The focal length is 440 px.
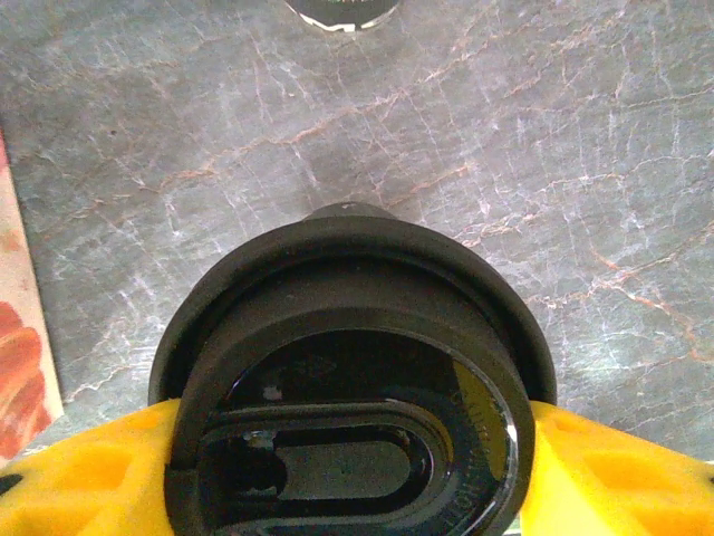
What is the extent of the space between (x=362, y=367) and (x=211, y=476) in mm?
35

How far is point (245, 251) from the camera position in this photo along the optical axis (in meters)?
0.084

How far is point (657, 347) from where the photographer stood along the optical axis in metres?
0.258

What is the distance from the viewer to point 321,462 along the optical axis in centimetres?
8.3

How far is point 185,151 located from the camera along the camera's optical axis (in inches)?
8.73

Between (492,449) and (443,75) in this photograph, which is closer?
(492,449)

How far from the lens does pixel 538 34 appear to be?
0.688 ft

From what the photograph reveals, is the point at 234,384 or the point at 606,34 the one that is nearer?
the point at 234,384

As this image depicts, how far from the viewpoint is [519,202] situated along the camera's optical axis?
0.233 m

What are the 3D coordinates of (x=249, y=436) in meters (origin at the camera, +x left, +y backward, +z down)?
(0.021, -0.081, 0.032)

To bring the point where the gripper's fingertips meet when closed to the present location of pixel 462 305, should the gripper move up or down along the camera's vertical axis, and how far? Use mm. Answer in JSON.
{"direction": "up", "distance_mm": 27}

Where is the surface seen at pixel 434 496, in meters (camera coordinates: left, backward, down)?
(-0.015, -0.086, 0.046)

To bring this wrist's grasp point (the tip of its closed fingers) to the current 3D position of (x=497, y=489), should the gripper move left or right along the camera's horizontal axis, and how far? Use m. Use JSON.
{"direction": "right", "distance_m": 0.026}

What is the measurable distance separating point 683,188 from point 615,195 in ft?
0.121

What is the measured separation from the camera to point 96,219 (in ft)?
0.756

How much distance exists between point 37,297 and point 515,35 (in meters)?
0.287

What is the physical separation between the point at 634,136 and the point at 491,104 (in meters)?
0.078

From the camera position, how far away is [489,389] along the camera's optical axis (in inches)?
3.07

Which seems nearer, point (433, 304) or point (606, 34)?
point (433, 304)

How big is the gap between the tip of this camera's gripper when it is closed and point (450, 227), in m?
0.160

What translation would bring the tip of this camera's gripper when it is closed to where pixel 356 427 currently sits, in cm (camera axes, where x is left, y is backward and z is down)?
(0.1, 1.1, -0.4)

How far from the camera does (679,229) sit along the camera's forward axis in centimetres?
23.8

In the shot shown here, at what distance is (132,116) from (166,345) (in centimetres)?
17.2

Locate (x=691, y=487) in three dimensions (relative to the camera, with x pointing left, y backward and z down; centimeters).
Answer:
(-4.9, -6.4, 3.3)

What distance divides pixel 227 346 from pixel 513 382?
0.050 metres
